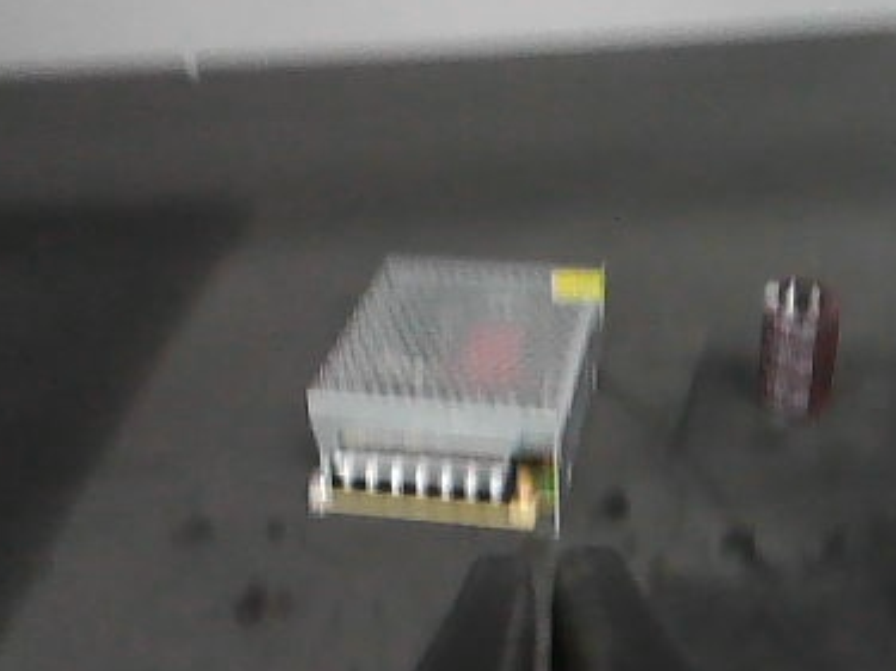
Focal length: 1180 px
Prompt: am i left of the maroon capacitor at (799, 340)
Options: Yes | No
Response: Yes

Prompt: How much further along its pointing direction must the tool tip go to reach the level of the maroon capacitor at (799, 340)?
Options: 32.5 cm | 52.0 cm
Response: 32.5 cm

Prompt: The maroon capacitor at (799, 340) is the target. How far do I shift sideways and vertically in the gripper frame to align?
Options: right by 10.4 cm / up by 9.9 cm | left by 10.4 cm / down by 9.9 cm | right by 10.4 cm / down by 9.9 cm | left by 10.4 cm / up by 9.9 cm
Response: right by 10.4 cm / down by 9.9 cm

